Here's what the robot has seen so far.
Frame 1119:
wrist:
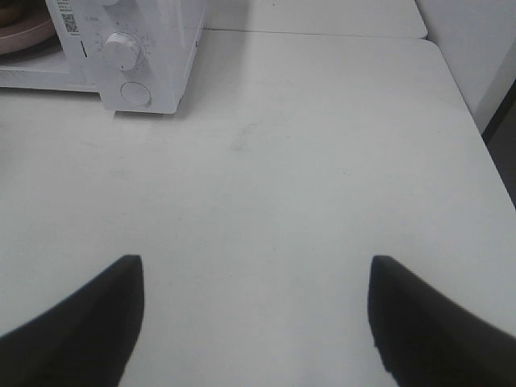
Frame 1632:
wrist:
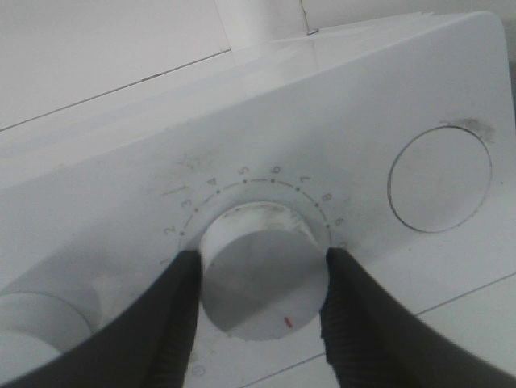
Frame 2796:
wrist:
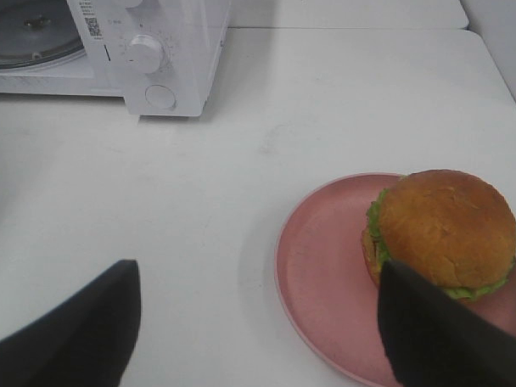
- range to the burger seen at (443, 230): 12.0 in
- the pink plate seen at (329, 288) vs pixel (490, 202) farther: the pink plate seen at (329, 288)
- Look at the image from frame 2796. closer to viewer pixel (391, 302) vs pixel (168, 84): pixel (391, 302)
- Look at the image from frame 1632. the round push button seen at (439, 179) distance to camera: 5.2 in
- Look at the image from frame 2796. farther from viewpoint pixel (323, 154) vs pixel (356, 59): pixel (356, 59)
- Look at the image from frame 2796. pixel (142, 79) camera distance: 19.2 in
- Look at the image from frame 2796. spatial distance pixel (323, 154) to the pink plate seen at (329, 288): 7.0 in
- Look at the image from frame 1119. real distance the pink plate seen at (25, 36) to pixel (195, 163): 10.6 in
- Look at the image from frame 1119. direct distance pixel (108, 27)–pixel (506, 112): 20.1 in
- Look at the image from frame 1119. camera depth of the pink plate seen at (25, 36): 20.1 in
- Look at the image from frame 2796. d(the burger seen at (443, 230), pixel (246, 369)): 7.3 in
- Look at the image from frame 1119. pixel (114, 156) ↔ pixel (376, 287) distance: 17.0 in
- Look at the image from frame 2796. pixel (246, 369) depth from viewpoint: 13.5 in
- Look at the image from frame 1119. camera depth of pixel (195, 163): 19.1 in
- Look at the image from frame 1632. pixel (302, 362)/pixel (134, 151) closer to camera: pixel (134, 151)
